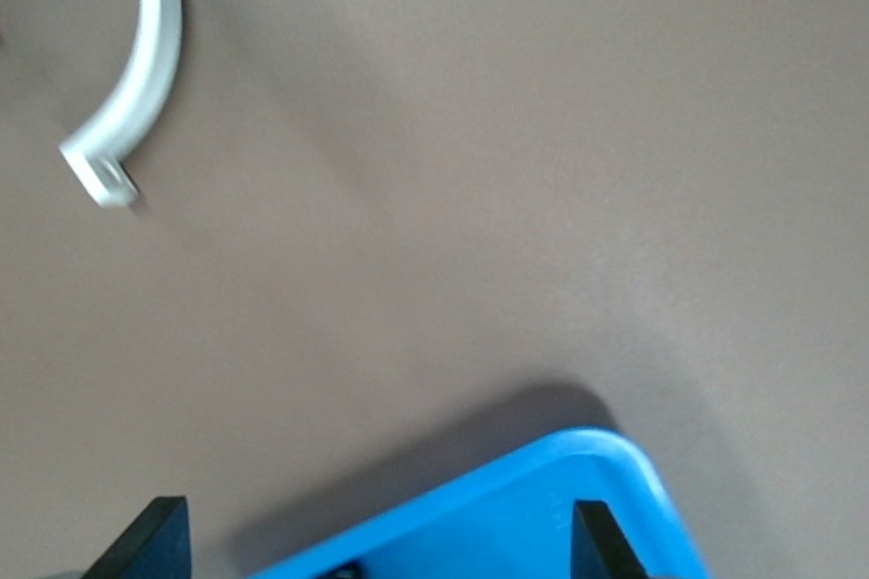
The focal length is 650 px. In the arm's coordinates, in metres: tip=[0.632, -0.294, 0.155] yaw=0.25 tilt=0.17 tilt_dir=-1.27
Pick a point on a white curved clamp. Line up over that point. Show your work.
White curved clamp: pixel (111, 131)
Where the gripper would land: (396, 332)
Gap right in the picture ≈ -0.116 m
Gap up in the picture ≈ 0.098 m
Picture right, in the arm's axes = (cos(yaw), sin(yaw)) = (cos(0.25), sin(0.25)) = (0.969, 0.247)
Picture up, in the arm's axes = (-sin(yaw), cos(yaw)) = (-0.247, 0.969)
Move = gap right × picture right + gap up × picture up = -0.116 × (0.969, 0.247) + 0.098 × (-0.247, 0.969) = (-0.137, 0.066) m
New position = tip + move = (0.632, -0.294) + (-0.137, 0.066) = (0.495, -0.228) m
Distance to move = √((-0.137)² + 0.066²) = 0.152 m
Lined up already (within 0.02 m)? 0.152 ≥ 0.02, so no
